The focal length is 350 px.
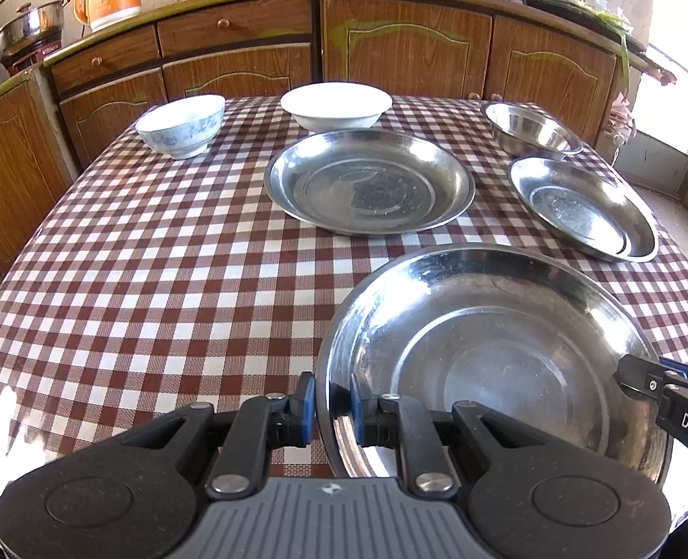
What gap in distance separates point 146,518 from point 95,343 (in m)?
0.256

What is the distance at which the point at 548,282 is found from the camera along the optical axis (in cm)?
20.6

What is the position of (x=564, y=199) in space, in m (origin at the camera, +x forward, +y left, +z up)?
(0.382, -0.293, 0.110)

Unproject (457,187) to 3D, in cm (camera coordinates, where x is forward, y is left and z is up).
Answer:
(34.7, -12.1, 9.9)

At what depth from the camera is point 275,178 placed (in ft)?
1.138

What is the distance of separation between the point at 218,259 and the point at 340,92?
34.7 cm

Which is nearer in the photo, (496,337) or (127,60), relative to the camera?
(496,337)

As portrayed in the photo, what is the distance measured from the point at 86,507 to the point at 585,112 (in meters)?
1.078

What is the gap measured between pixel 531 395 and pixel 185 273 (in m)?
0.286

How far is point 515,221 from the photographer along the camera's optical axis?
33.6cm

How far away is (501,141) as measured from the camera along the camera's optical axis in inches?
17.80

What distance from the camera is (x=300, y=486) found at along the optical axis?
0.189 ft

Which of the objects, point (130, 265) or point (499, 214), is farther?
point (499, 214)

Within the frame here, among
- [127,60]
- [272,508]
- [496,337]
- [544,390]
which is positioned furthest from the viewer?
[127,60]

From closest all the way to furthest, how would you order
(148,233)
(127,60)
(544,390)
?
(544,390)
(148,233)
(127,60)

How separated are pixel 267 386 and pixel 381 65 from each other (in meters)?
0.742

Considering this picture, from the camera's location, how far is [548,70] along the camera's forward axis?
2.053 feet

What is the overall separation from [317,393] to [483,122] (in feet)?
1.902

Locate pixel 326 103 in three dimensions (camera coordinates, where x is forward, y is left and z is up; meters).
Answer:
(0.479, 0.025, 0.271)

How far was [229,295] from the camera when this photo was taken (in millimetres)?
269

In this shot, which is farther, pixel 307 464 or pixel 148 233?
pixel 148 233

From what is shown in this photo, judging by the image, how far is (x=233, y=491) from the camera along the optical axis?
54 mm

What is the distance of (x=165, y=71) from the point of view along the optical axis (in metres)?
0.663
